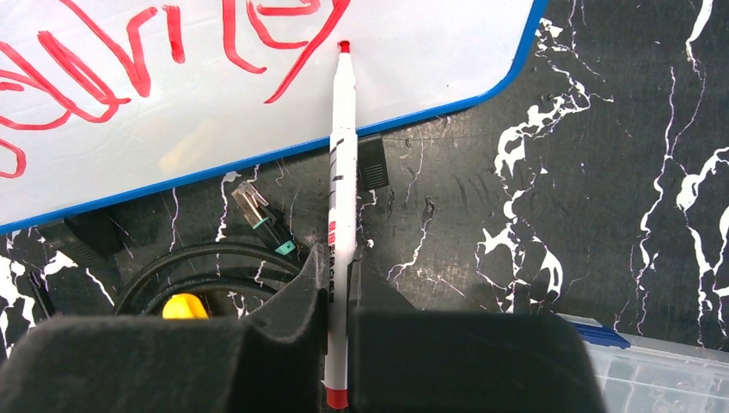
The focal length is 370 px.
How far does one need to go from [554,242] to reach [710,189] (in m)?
0.093

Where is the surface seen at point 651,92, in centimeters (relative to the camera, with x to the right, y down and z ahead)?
(15.7, -6.5, 20.3)

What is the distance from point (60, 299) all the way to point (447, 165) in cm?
23.1

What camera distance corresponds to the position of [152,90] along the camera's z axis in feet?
0.428

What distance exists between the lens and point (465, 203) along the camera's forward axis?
0.208 metres

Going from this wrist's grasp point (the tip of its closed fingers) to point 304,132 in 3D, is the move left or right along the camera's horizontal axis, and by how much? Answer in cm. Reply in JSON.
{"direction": "left", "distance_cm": 1.9}

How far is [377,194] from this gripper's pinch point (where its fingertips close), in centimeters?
6.5

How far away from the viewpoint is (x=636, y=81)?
0.663ft

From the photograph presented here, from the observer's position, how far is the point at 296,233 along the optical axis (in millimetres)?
208

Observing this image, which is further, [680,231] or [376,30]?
[680,231]

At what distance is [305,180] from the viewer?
8.06 inches

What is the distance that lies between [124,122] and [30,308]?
150 millimetres

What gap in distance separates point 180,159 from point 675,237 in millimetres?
267

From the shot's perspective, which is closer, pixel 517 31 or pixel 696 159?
pixel 517 31

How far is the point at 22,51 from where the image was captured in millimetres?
110

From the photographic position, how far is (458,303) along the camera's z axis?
0.214m

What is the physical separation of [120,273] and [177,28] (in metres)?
0.154

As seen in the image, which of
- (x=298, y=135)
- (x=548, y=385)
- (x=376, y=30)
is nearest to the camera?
(x=548, y=385)

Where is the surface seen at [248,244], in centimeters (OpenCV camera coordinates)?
(-5.9, 1.7, 18.8)

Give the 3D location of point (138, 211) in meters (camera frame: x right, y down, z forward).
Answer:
(-0.126, 0.000, 0.205)

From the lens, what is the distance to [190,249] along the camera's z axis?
0.188m

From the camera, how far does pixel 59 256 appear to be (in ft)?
0.680

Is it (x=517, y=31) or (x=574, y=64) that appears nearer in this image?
(x=517, y=31)

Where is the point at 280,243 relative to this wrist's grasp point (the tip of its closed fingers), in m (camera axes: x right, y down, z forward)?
(-0.037, 0.000, 0.047)

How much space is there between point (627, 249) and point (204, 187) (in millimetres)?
242

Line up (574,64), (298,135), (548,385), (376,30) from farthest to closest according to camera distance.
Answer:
(574,64)
(298,135)
(376,30)
(548,385)

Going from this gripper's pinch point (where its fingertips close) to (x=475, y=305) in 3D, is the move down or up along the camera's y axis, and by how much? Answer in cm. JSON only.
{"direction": "down", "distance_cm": 3.7}
